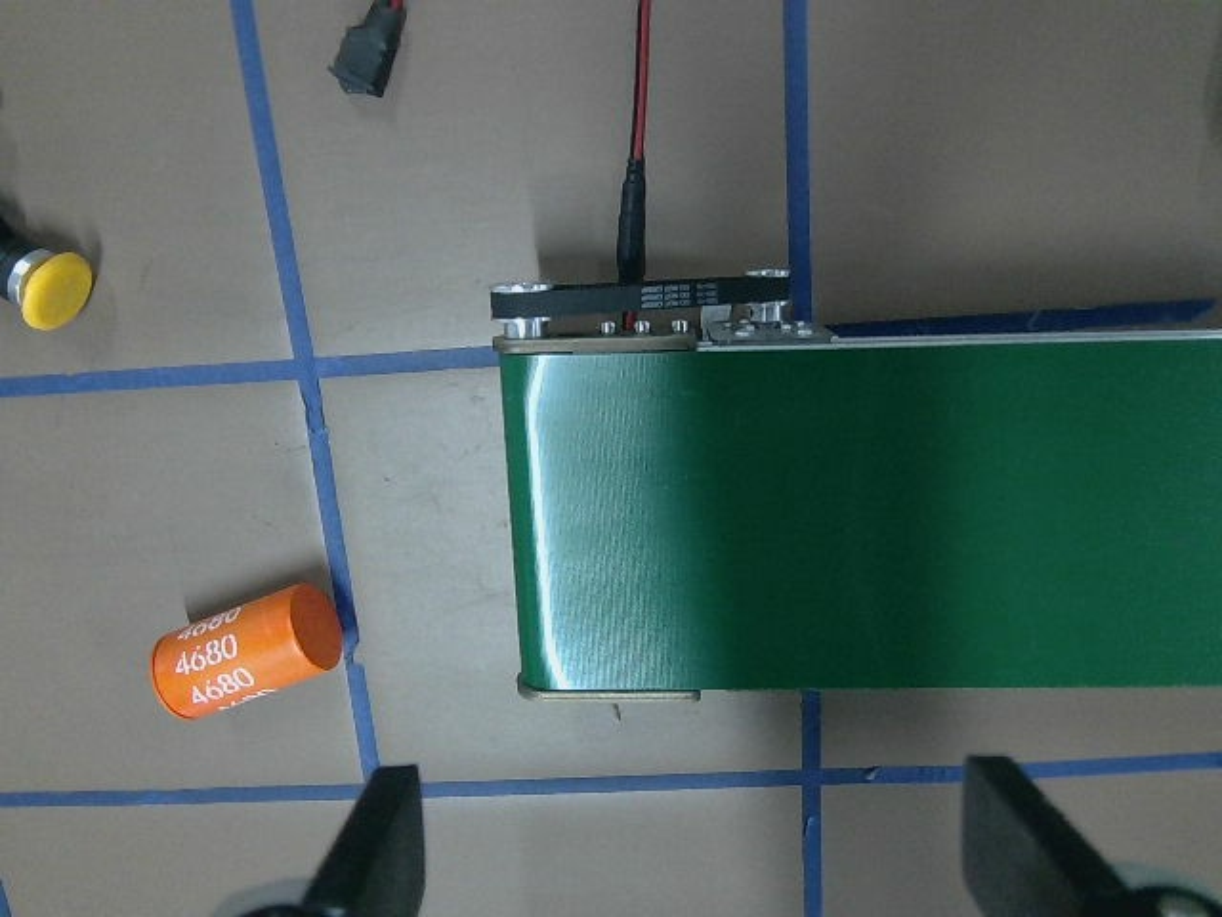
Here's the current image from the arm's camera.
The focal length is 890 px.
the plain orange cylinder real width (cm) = 4.4
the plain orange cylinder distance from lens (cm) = 42.6
